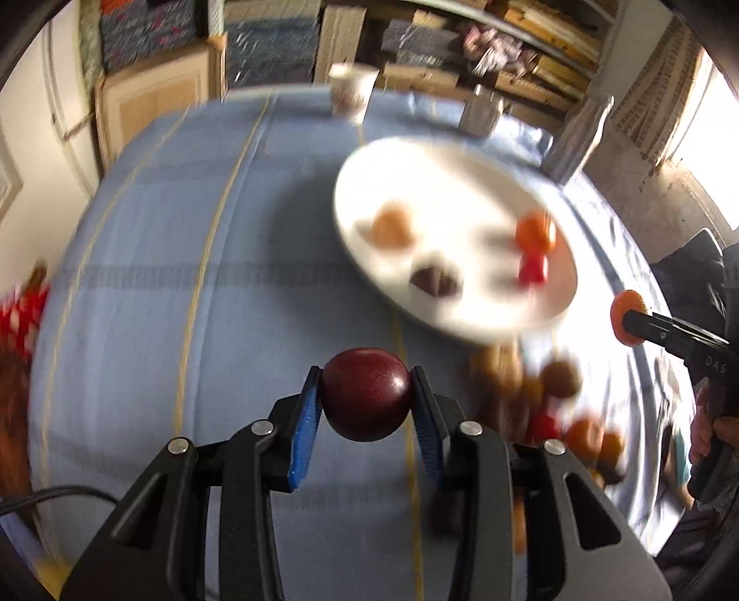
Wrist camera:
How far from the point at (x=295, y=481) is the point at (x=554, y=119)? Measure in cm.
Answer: As the crow flies, the point at (x=554, y=119) to the point at (x=295, y=481) is 176.0 cm.
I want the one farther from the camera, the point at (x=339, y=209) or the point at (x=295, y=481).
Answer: Given the point at (x=339, y=209) and the point at (x=295, y=481), the farther one from the lens is the point at (x=339, y=209).
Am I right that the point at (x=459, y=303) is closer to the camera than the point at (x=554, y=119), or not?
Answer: Yes.
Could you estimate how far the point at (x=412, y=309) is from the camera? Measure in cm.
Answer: The distance between the camera and the point at (x=412, y=309) comes out to 18.0 cm.
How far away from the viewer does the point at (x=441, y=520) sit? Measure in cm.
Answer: Measured from the camera, the point at (x=441, y=520) is 13.3 cm away.
